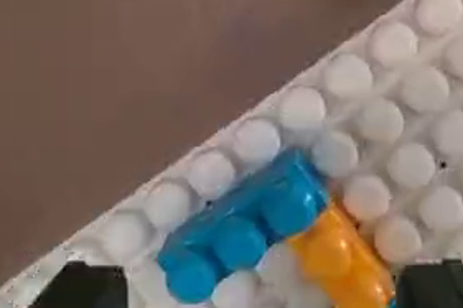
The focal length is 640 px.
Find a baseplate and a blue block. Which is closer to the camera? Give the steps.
Baseplate: at (458, 137), depth ≈ 36.2 cm
Blue block: at (279, 200), depth ≈ 32.6 cm
Compare the depths: 32.6 < 36.2
Closer to the camera: blue block
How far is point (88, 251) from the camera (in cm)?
36.8
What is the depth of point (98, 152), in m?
0.398
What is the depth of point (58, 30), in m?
0.391
